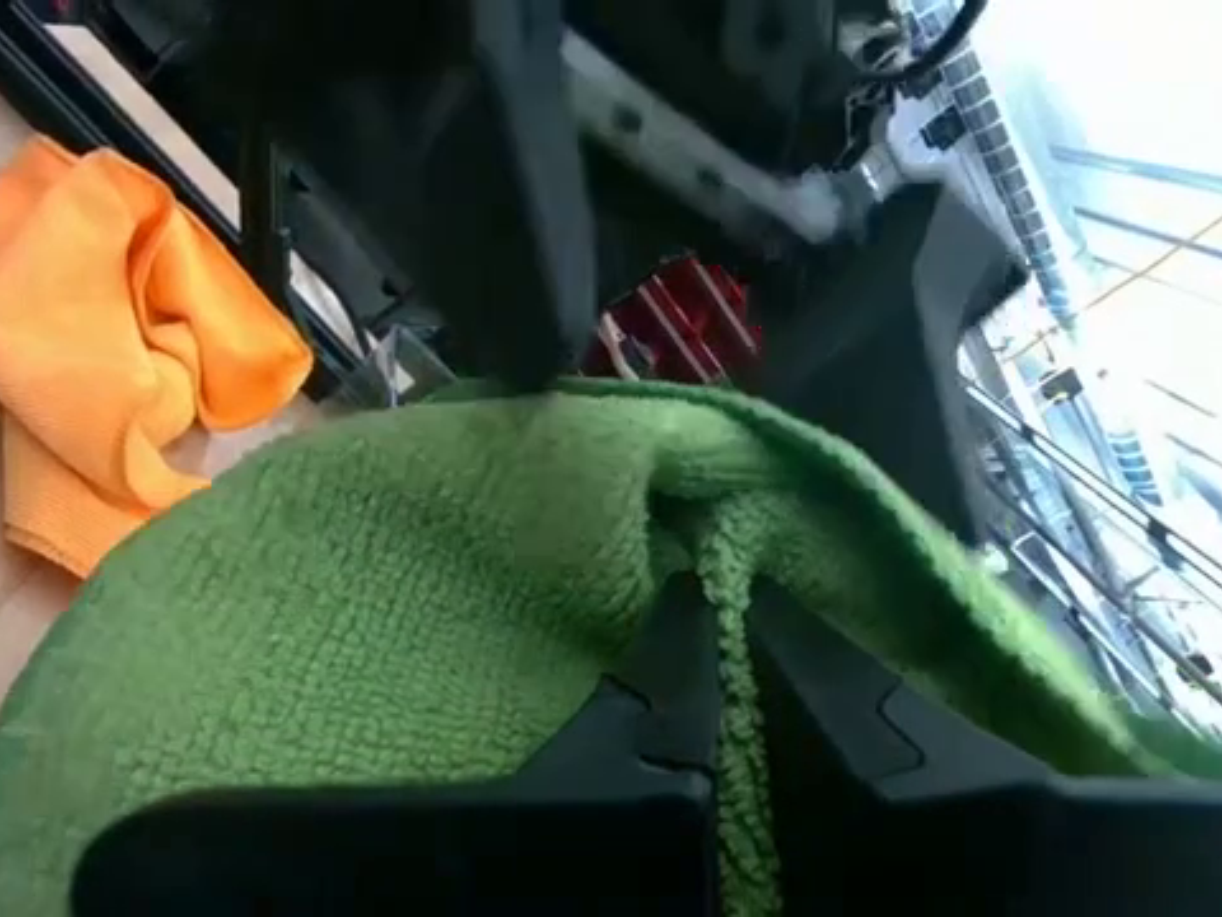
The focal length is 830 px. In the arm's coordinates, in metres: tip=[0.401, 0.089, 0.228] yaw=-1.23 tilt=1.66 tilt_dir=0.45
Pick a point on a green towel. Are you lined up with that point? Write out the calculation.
Green towel: at (701, 551)
Where the gripper would land if lowered straight down: (725, 602)
Offset right in the picture ≈ -0.009 m
Offset up in the picture ≈ -0.004 m
Picture right, in the arm's axes = (cos(yaw), sin(yaw)) = (cos(-1.23), sin(-1.23)) = (0.334, -0.942)
Picture up, in the arm's axes = (-sin(yaw), cos(yaw)) = (0.942, 0.334)
Move = offset right · picture right + offset up · picture up = -0.009 · (0.334, -0.942) + (-0.004) · (0.942, 0.334) = (-0.007, 0.007) m
Target = tip + move = (0.401, 0.089) + (-0.007, 0.007) = (0.394, 0.096) m
Length of the move = √((-0.007)² + 0.007²) = 0.010 m
Lined up (within 0.02 m)? 0.010 < 0.02, so yes
